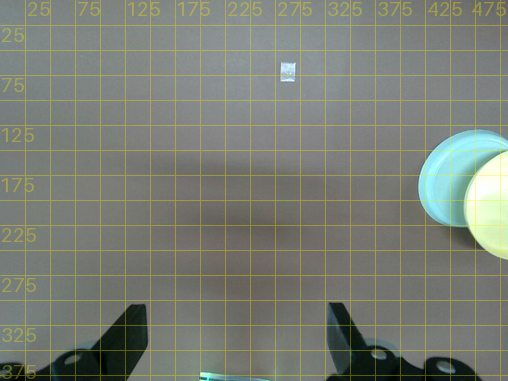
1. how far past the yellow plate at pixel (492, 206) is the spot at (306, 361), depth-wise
approx. 17.6 centimeters
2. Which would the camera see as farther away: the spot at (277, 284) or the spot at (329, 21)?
the spot at (277, 284)
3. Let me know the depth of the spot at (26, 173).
approx. 55.4 centimeters
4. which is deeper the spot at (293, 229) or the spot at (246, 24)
the spot at (293, 229)
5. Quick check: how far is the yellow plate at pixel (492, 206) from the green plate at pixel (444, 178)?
approx. 8.1 centimeters
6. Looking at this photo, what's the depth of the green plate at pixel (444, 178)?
approx. 52.6 centimeters
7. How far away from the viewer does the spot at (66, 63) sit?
approx. 50.2 centimeters
